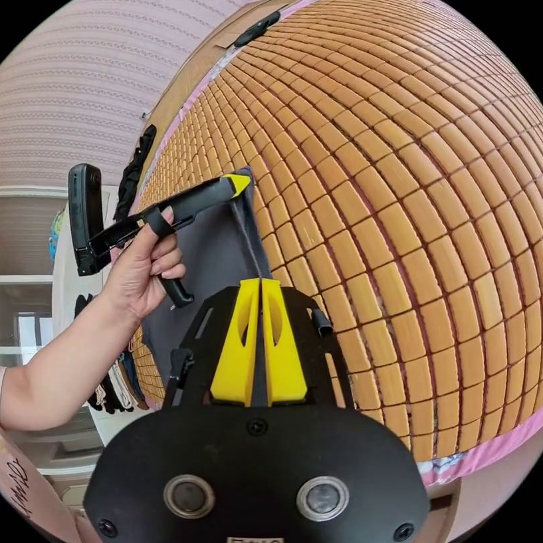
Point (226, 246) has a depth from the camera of 0.248 m.
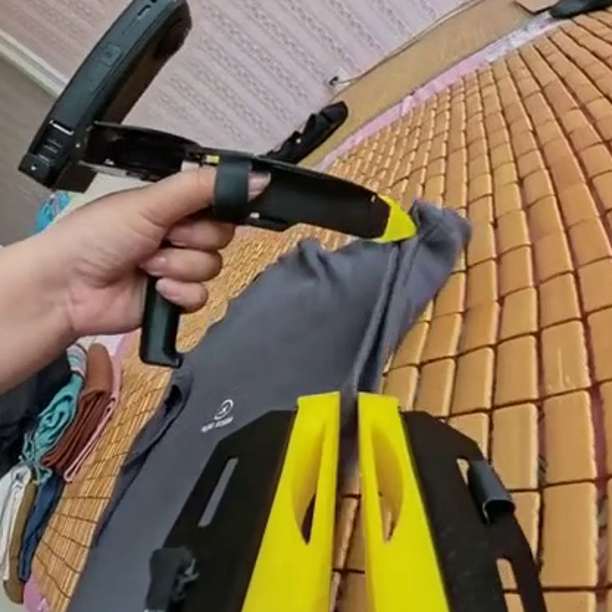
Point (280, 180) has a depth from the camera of 0.218 m.
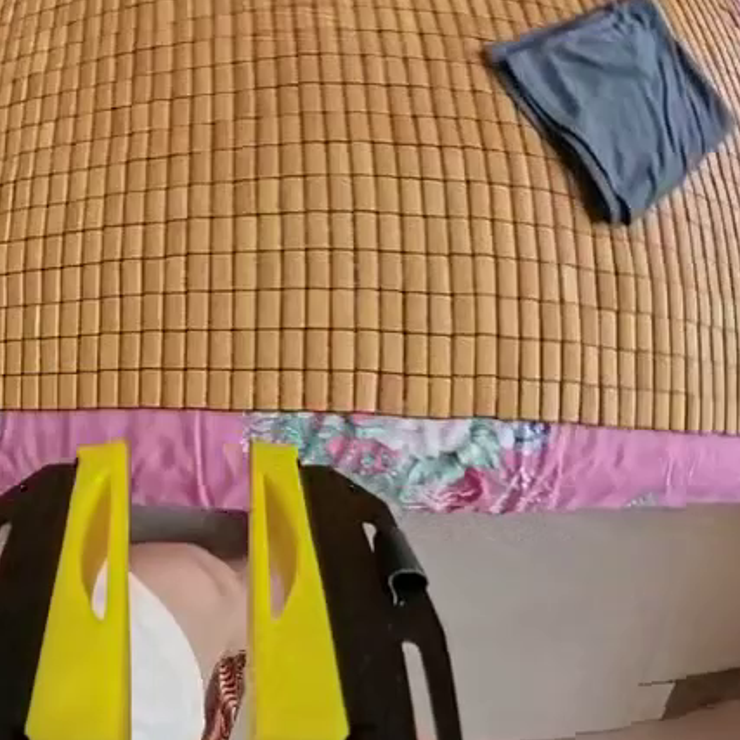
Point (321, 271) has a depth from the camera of 0.483 m.
